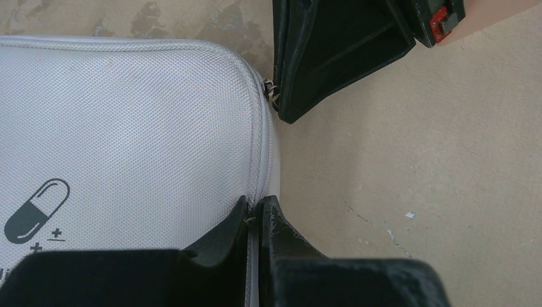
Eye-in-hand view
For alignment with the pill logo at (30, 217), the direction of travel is left.
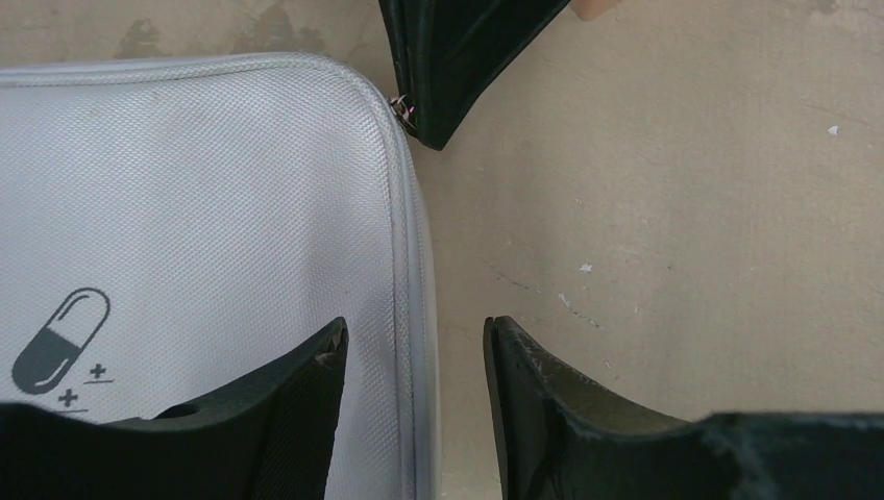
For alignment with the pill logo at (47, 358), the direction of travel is left.
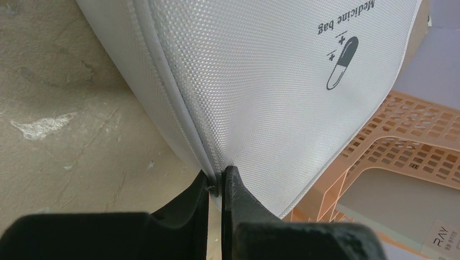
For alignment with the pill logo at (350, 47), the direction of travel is right.
